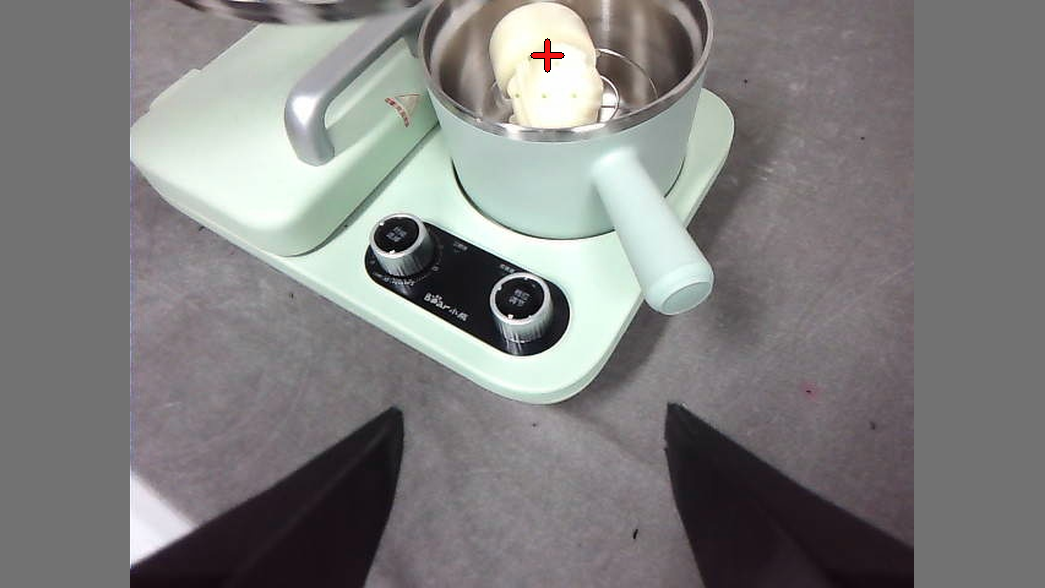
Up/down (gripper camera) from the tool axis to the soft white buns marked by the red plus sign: Up
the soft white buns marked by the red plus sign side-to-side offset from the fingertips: Right: 8 millimeters
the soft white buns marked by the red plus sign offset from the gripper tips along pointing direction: 226 millimeters
